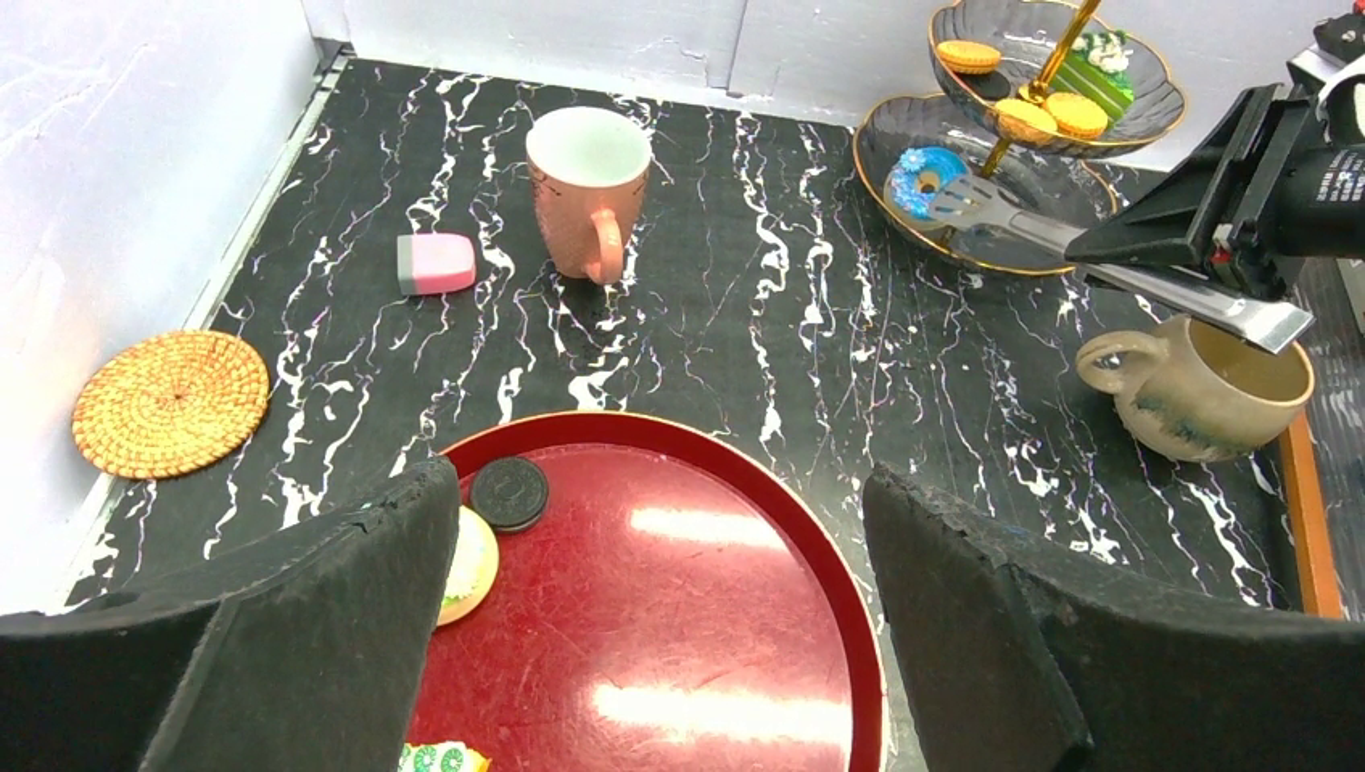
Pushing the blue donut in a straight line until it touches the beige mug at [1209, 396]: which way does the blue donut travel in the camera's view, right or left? right
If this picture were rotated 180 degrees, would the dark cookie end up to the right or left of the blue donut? right
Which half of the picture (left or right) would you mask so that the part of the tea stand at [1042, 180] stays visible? left
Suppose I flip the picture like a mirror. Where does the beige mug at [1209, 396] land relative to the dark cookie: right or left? left
